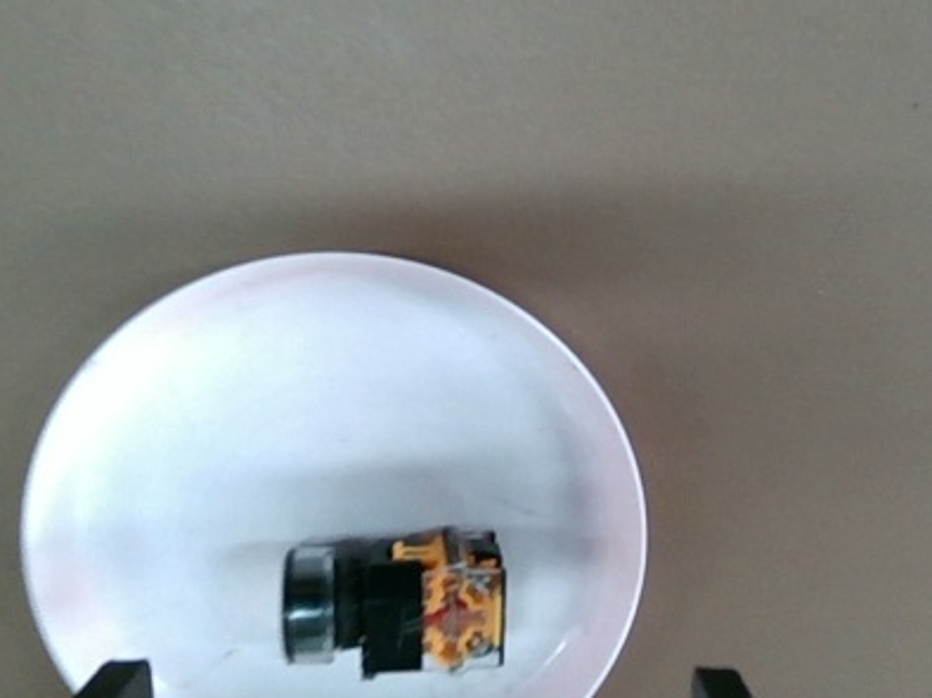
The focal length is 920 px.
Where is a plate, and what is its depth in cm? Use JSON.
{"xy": [320, 377], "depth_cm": 27.5}
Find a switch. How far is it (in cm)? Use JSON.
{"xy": [400, 604], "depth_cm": 26.6}
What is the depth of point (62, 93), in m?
0.25
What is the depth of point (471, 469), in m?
0.29
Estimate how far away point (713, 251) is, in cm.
27.9
